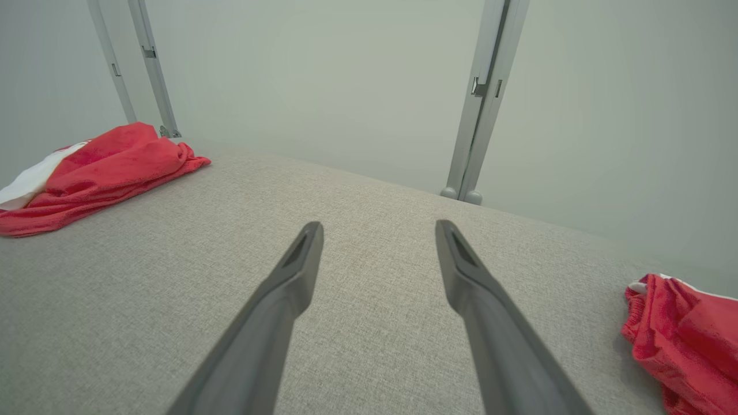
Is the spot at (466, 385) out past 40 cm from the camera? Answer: No
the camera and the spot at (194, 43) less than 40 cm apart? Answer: No
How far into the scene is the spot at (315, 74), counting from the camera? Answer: 64.3 cm
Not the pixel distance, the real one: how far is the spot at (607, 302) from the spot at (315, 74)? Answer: 64.7 cm
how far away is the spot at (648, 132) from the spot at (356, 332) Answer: 60.9 cm
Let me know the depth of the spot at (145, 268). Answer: 23.2 cm
